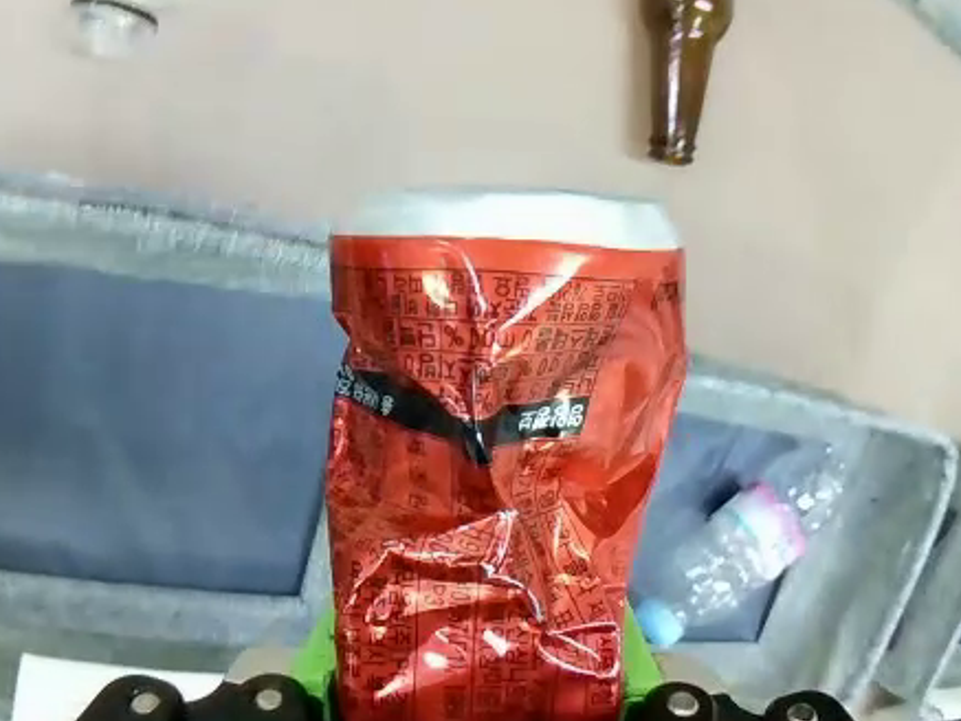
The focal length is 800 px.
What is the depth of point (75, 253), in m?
0.331
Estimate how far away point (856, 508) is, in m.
0.520
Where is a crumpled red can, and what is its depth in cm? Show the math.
Location: (502, 533)
Endpoints: (329, 534), (635, 540)
Apparent size = sqrt((635 - 329)^2 + (540 - 534)^2) = 306 px
True size ≈ 4.2 cm
Distance from the camera = focal length * true size / apparent size = 800 * 4.2 / 306 = 11.0 cm
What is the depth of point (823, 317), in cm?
50.7
